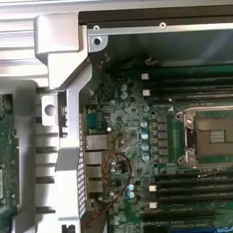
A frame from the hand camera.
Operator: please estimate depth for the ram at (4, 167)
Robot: 328 mm
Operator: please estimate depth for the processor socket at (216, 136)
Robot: 355 mm
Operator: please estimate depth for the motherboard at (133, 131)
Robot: 363 mm
